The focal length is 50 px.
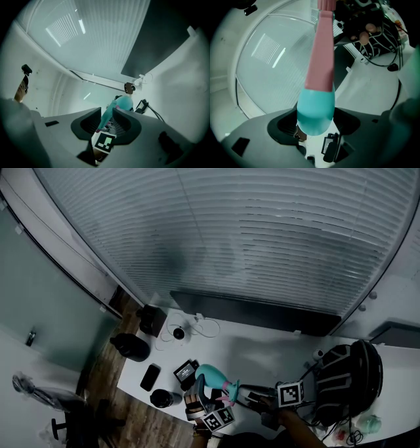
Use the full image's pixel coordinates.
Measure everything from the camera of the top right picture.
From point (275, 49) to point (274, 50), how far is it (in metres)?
0.019

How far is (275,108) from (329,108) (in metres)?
0.683

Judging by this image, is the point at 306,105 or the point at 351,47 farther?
the point at 351,47

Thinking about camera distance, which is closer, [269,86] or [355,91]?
[355,91]

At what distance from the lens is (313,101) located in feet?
0.201

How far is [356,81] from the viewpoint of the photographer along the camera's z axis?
0.320 meters

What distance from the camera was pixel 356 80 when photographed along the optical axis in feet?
1.067

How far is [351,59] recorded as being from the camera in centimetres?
43.0

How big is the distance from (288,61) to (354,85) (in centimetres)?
59.5

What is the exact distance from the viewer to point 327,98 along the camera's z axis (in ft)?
0.206

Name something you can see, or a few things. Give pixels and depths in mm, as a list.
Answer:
- spray bottle [315,108]: 59 mm

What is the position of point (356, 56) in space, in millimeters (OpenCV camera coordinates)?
(494, -334, 447)

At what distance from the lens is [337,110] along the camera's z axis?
6.7 centimetres

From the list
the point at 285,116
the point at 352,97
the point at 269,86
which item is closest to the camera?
the point at 285,116

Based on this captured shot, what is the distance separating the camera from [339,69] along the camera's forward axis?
1.416 ft

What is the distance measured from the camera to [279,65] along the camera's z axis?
15.78 inches

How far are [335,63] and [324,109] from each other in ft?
1.479

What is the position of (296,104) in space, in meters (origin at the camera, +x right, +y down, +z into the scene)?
(-0.174, 0.196, 0.436)
